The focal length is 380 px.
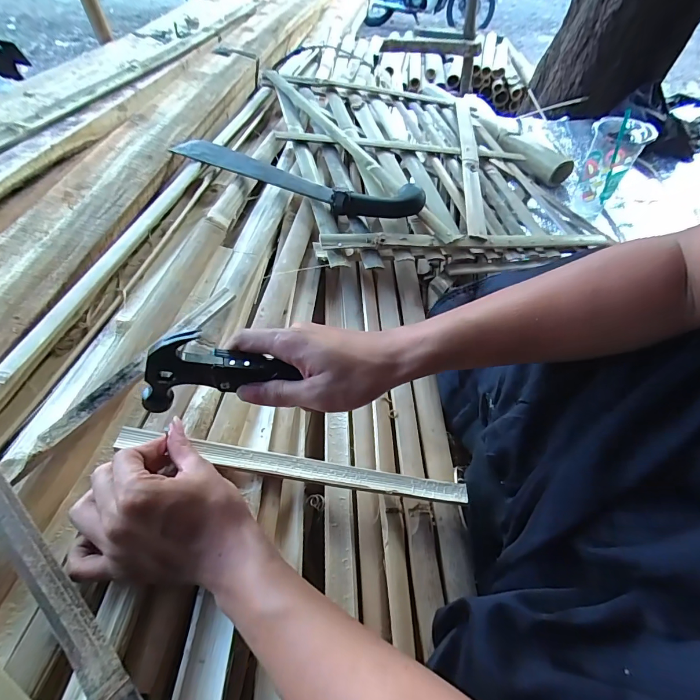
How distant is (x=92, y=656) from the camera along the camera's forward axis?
238mm

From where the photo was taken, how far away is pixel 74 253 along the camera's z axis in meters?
0.420

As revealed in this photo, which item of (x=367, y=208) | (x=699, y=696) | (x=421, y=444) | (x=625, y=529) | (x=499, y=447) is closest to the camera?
(x=699, y=696)

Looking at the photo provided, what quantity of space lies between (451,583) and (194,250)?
453 millimetres

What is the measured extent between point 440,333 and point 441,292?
27.3cm

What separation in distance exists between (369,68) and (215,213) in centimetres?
72.4

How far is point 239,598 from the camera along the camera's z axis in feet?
0.813

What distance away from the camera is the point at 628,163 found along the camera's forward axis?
69.9 centimetres

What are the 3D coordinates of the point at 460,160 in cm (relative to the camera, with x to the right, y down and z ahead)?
(20.9, -35.6, 71.4)

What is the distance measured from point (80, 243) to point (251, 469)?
1.069 ft

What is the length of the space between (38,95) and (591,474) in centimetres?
101.3

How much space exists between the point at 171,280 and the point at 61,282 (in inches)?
4.27

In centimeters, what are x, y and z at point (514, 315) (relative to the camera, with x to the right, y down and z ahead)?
(12.7, -2.6, 29.1)

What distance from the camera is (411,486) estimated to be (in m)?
0.377

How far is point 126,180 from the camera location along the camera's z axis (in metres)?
0.502

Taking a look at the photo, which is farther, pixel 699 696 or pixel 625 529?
pixel 625 529

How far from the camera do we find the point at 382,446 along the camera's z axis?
407mm

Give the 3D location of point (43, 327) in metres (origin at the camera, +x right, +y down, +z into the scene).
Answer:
(-0.291, -0.021, 0.360)

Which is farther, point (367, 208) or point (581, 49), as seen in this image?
point (581, 49)

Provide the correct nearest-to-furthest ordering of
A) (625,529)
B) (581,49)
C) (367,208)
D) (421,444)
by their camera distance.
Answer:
(625,529)
(421,444)
(367,208)
(581,49)

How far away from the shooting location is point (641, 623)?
0.259 metres

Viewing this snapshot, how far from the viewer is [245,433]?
36.7 centimetres
